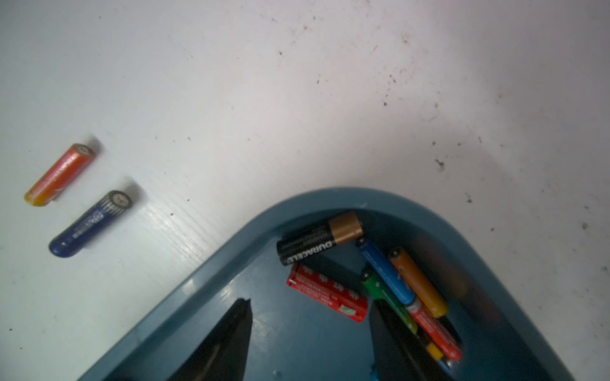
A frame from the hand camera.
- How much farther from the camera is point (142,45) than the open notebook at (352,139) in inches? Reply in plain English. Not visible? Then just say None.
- None
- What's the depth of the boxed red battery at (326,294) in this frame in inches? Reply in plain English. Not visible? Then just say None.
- Close to 4.8 inches.
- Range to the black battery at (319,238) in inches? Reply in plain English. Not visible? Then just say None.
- Looks like 4.7 inches.
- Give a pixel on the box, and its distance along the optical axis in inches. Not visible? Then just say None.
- (211,264), 2.6 inches
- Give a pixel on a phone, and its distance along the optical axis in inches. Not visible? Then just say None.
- None
